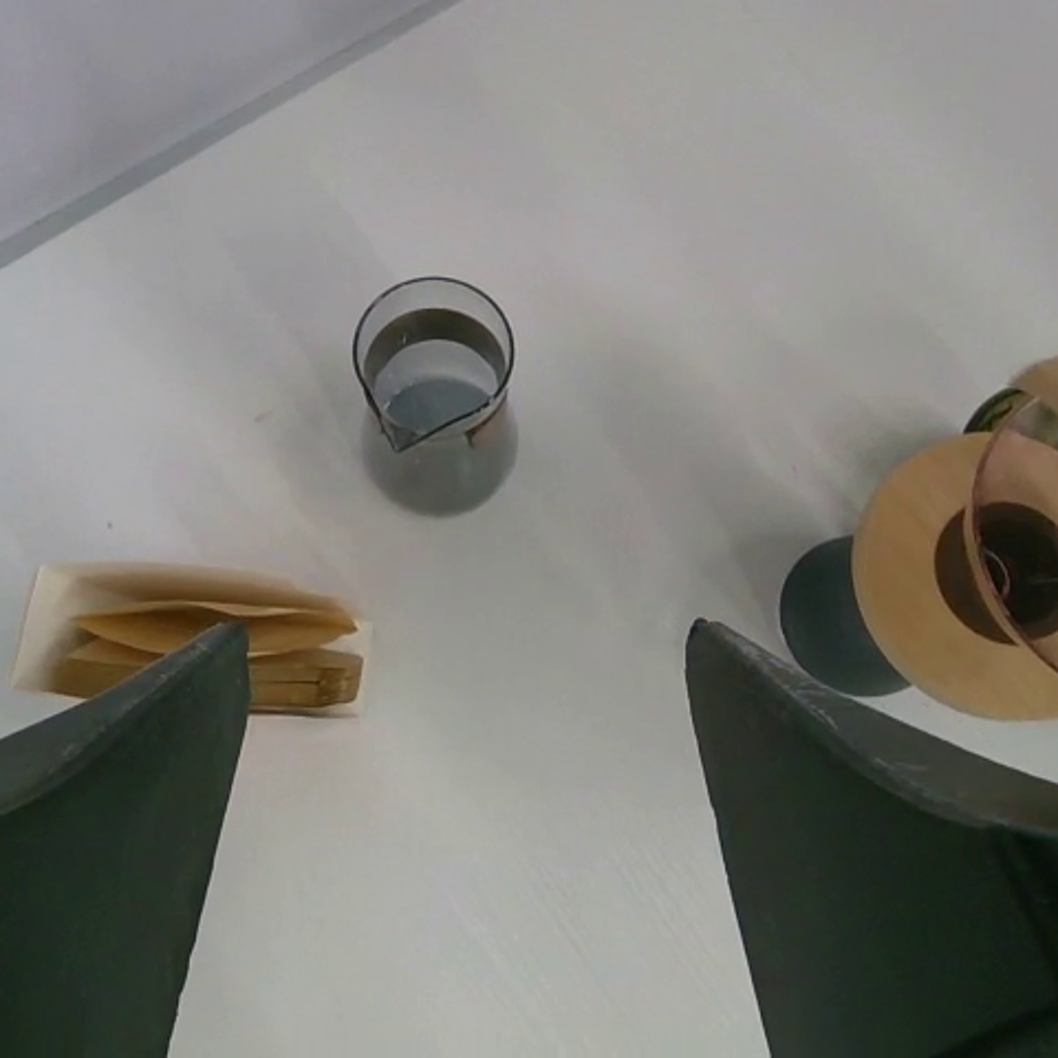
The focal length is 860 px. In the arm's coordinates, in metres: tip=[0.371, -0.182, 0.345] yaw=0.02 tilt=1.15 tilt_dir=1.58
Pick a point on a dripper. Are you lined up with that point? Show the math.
Dripper: at (999, 578)
Spot straight below the gripper: (471, 730)
Gap right in the image ≈ 0.220 m
Gap up in the image ≈ 0.052 m
Image right, in the arm's axes = (cos(yaw), sin(yaw)) = (cos(0.02), sin(0.02)) = (1.000, 0.020)
Image up, in the arm's axes = (-sin(yaw), cos(yaw)) = (-0.020, 1.000)
Move = gap right × image right + gap up × image up = 0.220 × (1.000, 0.020) + 0.052 × (-0.020, 1.000) = (0.219, 0.056) m
New position = tip + move = (0.371, -0.182) + (0.219, 0.056) = (0.590, -0.126) m
Distance to move = √(0.219² + 0.056²) = 0.226 m
Lined up (within 0.02 m)? 0.226 ≥ 0.02, so no
